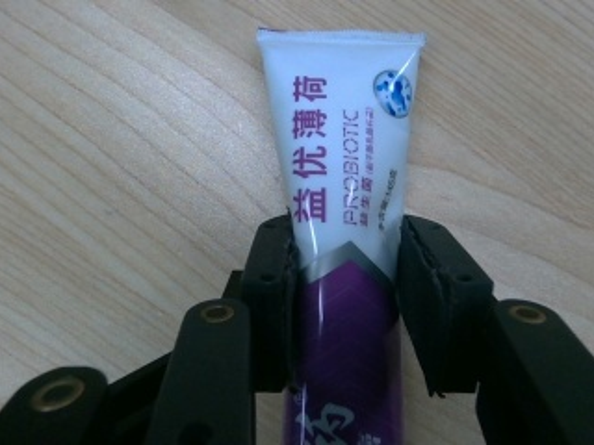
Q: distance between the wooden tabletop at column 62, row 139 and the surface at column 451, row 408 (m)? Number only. 0.134
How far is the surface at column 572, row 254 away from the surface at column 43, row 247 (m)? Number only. 0.150
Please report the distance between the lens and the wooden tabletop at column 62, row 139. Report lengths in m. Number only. 0.121
